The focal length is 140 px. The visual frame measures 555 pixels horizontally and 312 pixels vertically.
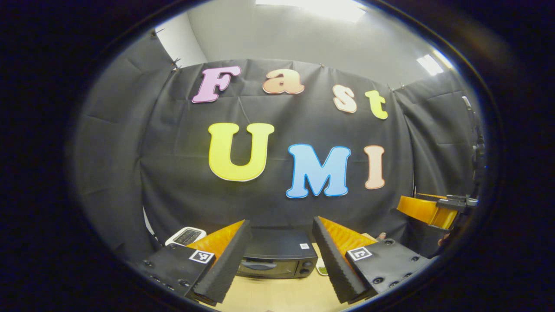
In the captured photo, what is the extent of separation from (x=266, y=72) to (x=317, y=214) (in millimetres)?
1037

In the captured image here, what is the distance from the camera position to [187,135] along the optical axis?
2.138 ft

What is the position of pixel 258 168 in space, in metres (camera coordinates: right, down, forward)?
(-0.095, 0.054, 0.679)

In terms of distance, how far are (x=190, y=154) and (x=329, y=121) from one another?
80.4cm

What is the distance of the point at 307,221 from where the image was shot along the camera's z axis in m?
0.705

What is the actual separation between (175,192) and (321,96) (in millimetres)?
1083

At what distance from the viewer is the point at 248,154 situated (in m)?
0.692

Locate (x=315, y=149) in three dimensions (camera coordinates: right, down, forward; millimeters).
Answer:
(200, -60, 716)

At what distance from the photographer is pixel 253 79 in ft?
2.372

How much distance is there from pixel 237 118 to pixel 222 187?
0.423m

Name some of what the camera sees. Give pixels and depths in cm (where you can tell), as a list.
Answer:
- white toaster [186,236]: 38.4 cm
- black electric oven [277,258]

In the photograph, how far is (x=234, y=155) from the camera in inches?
26.90

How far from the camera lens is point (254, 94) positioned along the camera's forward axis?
71.6 centimetres

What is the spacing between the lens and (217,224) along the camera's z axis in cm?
65.5

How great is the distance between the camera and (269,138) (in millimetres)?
698
